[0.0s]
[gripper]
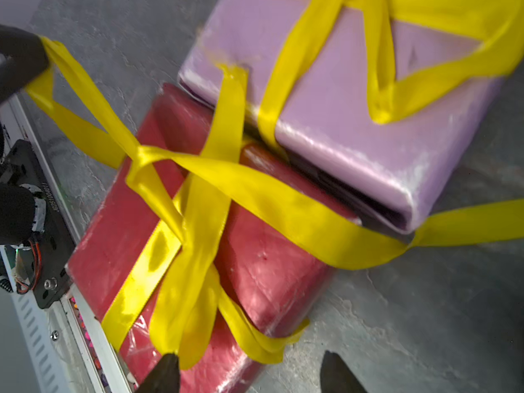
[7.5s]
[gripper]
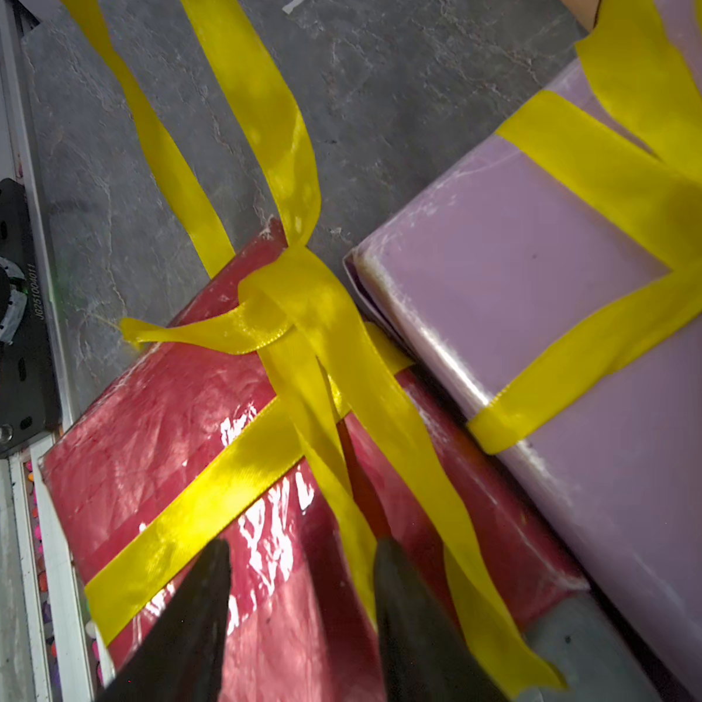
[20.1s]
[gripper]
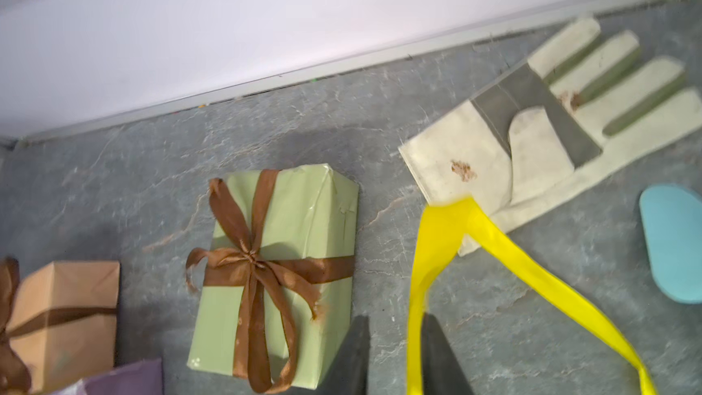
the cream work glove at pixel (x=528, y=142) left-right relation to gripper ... right
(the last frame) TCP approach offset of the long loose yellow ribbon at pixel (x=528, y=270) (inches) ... 5
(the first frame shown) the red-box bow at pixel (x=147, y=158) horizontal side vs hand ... left
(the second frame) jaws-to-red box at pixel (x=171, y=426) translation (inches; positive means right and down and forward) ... [-2, +0, +2]
